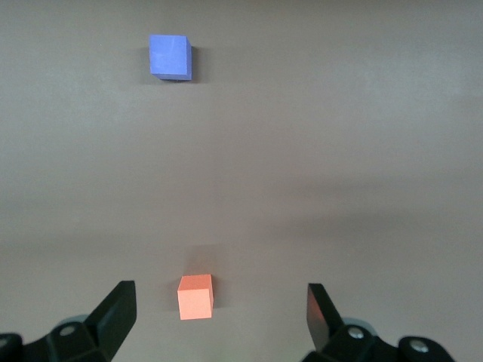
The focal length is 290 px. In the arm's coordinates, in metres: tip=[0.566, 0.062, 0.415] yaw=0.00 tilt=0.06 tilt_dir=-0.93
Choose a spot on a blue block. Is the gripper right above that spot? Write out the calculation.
Blue block: pixel (170, 50)
Spot straight below the gripper: (227, 177)
Offset right in the image ≈ -0.088 m
Offset up in the image ≈ 0.219 m
Image right, in the arm's axes = (cos(yaw), sin(yaw)) = (cos(0.00), sin(0.00)) = (1.000, 0.000)
Image up, in the arm's axes = (-sin(yaw), cos(yaw)) = (0.000, 1.000)
Move = offset right × image right + offset up × image up = -0.088 × (1.000, 0.000) + 0.219 × (0.000, 1.000) = (-0.088, 0.219) m
Target = tip + move = (0.566, 0.062) + (-0.088, 0.219) = (0.478, 0.281) m
Distance to move = √((-0.088)² + 0.219²) = 0.236 m
Lined up (within 0.02 m)? 0.236 ≥ 0.02, so no
